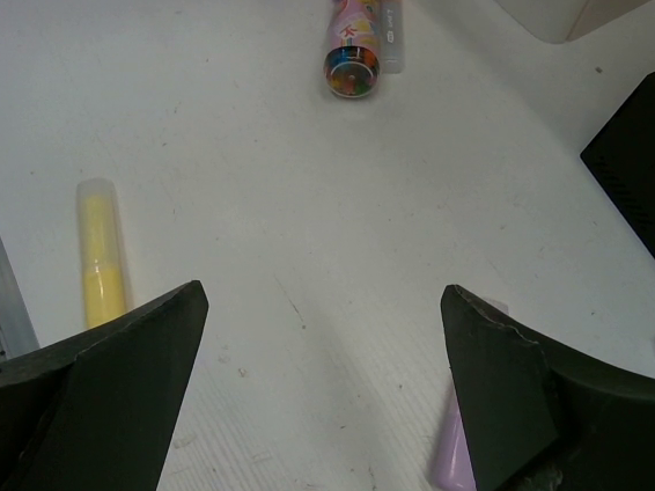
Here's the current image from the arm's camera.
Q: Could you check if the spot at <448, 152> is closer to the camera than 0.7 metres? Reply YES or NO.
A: YES
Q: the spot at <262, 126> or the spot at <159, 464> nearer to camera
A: the spot at <159, 464>
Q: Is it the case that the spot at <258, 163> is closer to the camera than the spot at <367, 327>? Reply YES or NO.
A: NO
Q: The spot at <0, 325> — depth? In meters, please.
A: 0.309 metres
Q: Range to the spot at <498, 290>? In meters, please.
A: 0.305 metres
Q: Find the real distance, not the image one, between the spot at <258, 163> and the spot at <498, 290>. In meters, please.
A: 0.199 metres
